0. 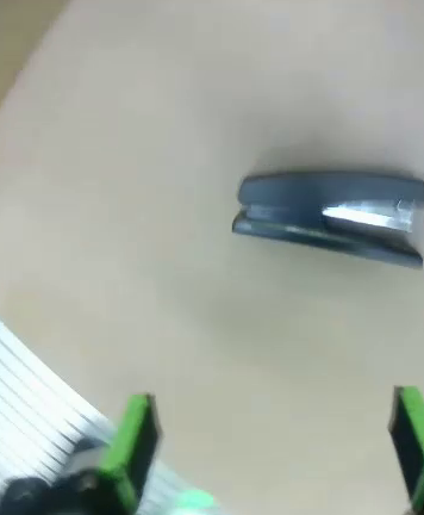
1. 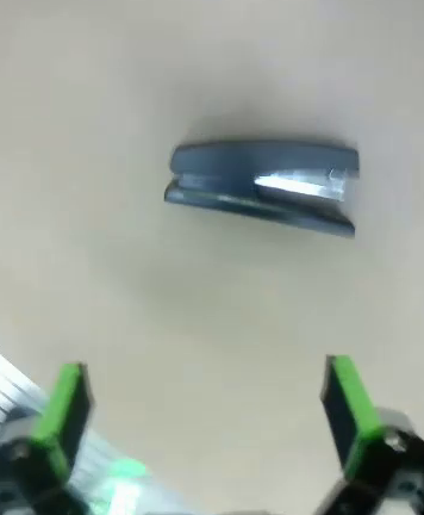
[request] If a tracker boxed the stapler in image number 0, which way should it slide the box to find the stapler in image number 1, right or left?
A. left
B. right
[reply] A
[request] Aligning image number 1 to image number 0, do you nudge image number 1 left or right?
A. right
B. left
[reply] A
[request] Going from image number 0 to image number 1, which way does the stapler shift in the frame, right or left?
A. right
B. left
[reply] B
